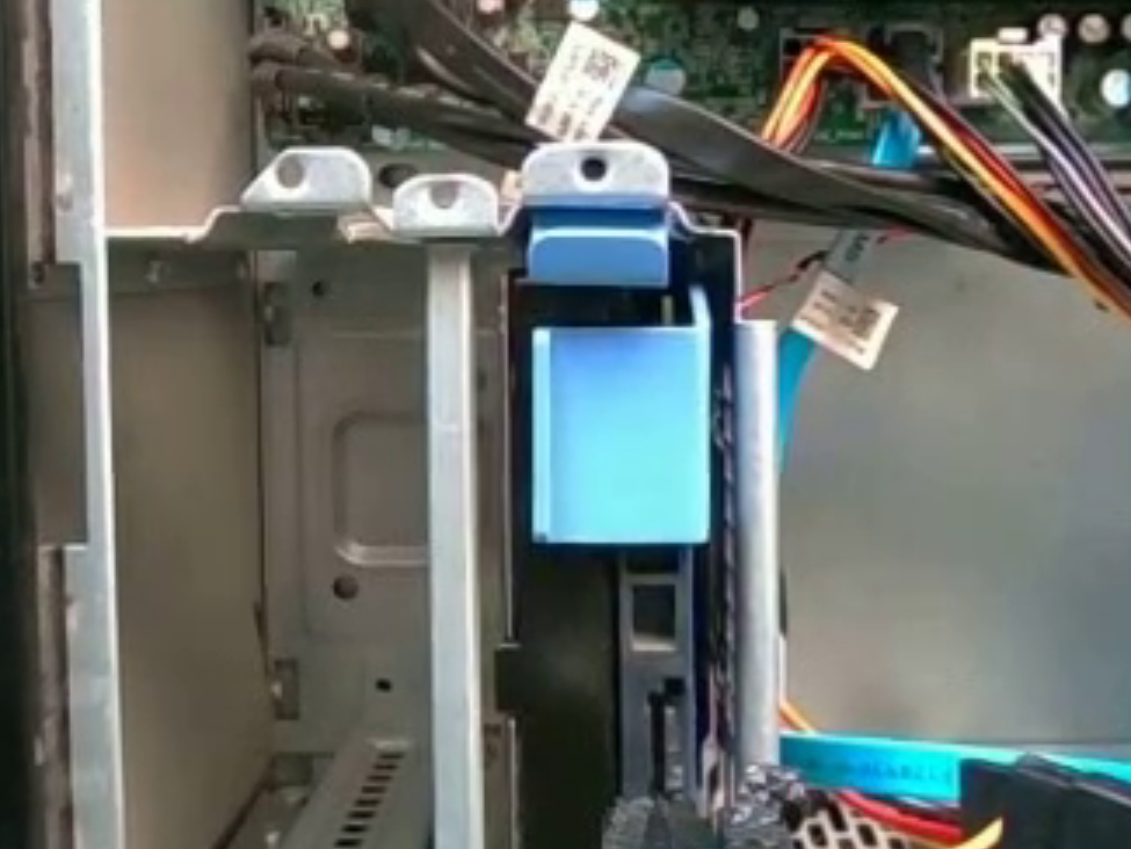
Would you mind estimating how wide the blue plastic latch near (624, 394) is (centimetres)? Round it.
Answer: 2 cm
distance camera the blue plastic latch near (624, 394)
Measure in centimetres. Round it.
Answer: 16 cm
